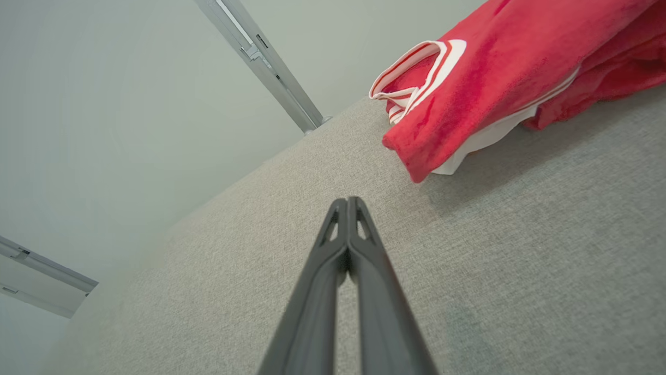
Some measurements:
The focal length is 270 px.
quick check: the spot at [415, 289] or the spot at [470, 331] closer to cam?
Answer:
The spot at [470, 331].
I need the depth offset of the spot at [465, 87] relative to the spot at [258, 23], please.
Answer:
-41 cm.
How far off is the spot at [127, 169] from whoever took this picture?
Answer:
69 cm.
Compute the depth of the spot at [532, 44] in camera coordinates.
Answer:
13 cm.
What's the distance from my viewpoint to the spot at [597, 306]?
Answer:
11 cm.
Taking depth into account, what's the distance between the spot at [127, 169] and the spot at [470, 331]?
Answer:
83 cm.
